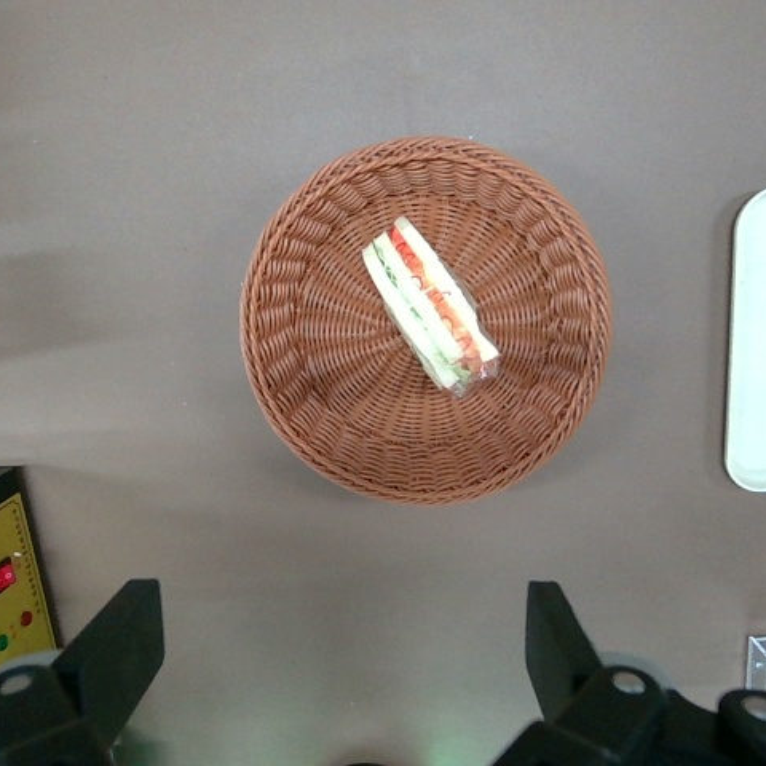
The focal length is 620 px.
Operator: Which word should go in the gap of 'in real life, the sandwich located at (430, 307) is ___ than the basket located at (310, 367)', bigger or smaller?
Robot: smaller
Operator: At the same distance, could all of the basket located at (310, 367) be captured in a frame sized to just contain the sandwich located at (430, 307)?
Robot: no
